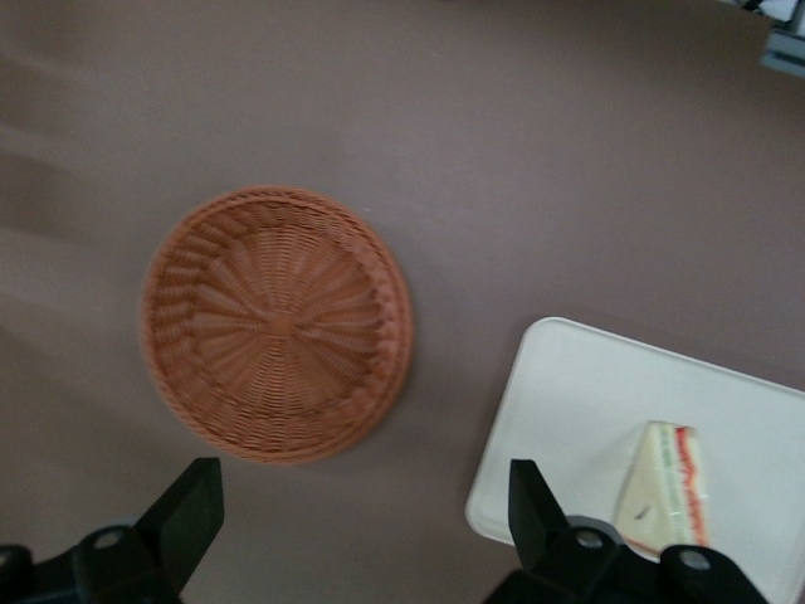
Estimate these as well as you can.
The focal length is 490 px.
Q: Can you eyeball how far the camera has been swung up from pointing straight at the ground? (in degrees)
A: 6
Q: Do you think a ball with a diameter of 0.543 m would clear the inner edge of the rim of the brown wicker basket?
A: no
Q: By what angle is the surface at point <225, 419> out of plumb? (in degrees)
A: 40
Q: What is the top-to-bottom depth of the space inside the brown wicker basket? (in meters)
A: 0.048
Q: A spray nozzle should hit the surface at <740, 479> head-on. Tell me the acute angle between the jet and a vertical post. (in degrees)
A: 0
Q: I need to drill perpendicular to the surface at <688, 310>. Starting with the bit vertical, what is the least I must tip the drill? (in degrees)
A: 0
